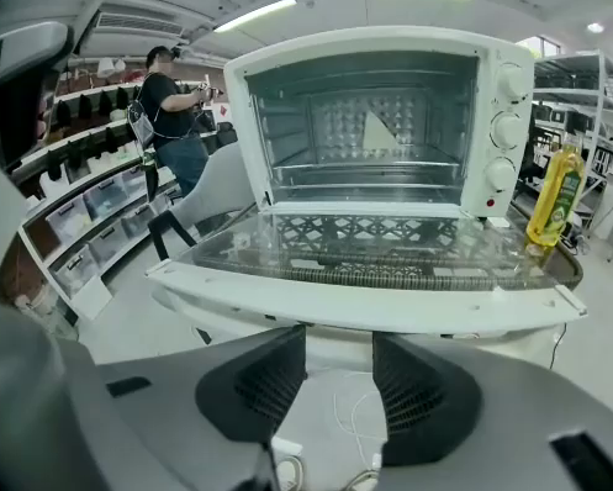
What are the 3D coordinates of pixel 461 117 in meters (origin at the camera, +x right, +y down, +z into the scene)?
(0.217, -0.188, 0.177)

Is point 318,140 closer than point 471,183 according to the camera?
No

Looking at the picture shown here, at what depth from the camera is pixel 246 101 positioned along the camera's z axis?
236 mm

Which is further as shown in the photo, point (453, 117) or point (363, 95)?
point (363, 95)

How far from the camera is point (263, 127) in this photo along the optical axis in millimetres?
279

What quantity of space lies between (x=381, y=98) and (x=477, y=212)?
0.336 metres

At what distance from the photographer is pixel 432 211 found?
23.8 cm

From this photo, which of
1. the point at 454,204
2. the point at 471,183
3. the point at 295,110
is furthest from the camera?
the point at 295,110

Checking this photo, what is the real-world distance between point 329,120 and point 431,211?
347 mm

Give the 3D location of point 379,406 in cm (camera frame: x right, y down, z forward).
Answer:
(24.5, 61.1, 54.0)

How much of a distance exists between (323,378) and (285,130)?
0.854 meters

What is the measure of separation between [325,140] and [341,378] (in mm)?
851

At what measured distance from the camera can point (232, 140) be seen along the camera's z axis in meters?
3.094

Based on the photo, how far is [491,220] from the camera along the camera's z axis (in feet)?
0.686

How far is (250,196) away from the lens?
80.8 cm

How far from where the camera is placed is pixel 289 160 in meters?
0.377

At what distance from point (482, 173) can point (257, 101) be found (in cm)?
35.4

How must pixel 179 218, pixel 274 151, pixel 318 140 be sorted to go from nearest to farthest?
pixel 274 151 → pixel 318 140 → pixel 179 218

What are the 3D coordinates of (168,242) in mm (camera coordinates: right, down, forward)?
(-1676, -26, 2067)

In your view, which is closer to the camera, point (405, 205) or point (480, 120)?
point (480, 120)

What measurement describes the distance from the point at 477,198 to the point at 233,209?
0.871 metres

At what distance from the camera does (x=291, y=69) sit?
0.214 meters

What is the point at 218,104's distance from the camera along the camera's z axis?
284.6 cm
